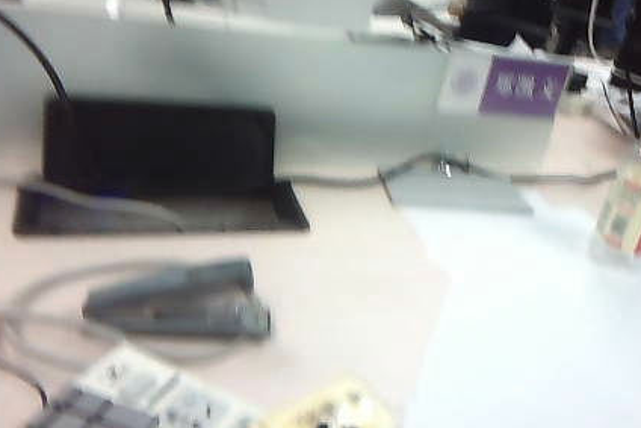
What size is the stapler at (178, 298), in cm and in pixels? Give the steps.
Actual span ≈ 13.1 cm
Opposite edges: (86, 298), (257, 298)
Apparent span = 257 − 86 = 171 px
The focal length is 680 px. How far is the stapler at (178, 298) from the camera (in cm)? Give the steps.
Distance from the camera = focal length × actual span / apparent span = 680 × 13.1 / 171 = 52.1 cm
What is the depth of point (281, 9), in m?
0.87
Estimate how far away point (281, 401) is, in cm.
48.0
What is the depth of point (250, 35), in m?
0.73
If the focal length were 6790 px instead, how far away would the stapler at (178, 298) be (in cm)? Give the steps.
Distance from the camera = focal length × actual span / apparent span = 6790 × 13.1 / 171 = 520.2 cm
